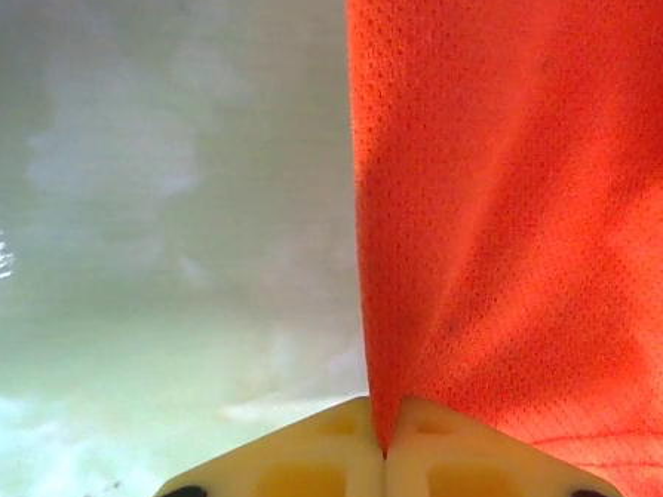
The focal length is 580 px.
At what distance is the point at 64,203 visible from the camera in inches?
4.10

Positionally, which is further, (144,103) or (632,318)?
(632,318)

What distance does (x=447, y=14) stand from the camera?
9.9 cm

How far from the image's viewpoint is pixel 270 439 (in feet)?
0.256

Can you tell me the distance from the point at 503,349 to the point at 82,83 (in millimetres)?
97

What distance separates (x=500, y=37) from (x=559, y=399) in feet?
0.266

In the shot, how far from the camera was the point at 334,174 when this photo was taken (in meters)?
0.117

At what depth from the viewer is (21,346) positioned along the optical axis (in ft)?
0.368

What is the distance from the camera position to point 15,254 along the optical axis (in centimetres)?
10.5

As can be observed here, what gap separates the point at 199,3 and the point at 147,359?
0.069 m

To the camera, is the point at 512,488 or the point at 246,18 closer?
the point at 512,488

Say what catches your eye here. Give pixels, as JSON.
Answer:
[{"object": "mesh cloth", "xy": [601, 152]}]

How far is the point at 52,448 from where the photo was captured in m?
0.122

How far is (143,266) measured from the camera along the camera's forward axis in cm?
11.3

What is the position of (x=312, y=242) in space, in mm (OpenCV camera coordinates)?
(-4, -1, 121)

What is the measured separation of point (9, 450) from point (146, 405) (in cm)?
2.5

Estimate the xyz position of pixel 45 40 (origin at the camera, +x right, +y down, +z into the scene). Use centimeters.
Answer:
(-4.5, -3.3, 9.3)

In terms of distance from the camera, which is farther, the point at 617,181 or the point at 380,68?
the point at 617,181
